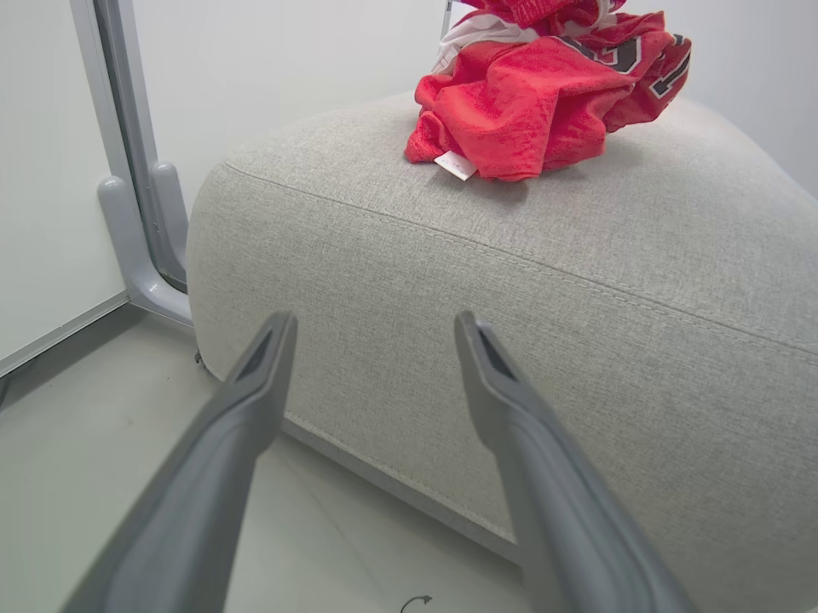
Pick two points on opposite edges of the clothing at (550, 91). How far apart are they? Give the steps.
Physical span ~ 20.3 cm
Opposite edges: (415, 91), (680, 91)
Span in the image = 680 - 415 = 265 px
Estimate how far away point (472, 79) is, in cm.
32.6
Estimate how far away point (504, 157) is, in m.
0.253
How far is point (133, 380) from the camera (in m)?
0.562
